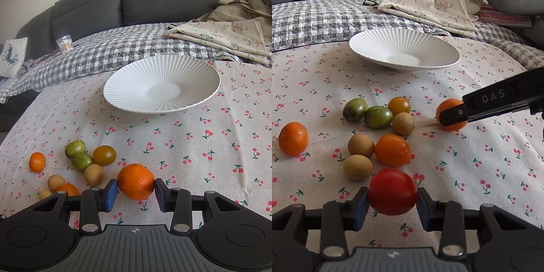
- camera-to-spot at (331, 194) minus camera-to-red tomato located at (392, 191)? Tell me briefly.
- 5.0 centimeters.
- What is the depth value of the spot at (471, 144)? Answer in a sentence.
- It's 25.2 centimeters away.
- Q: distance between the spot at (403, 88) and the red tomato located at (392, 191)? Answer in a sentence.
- I get 22.2 centimeters.
